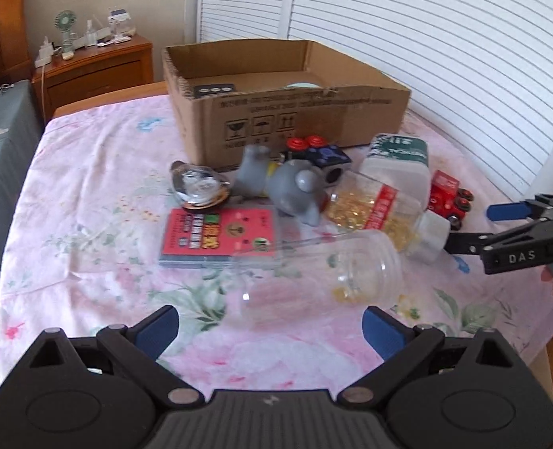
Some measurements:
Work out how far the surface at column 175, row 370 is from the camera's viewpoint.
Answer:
around 14.7 centimetres
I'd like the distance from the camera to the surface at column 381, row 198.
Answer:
around 20.3 centimetres
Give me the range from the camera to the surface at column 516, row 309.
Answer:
around 19.3 centimetres
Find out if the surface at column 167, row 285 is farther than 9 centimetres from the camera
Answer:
yes
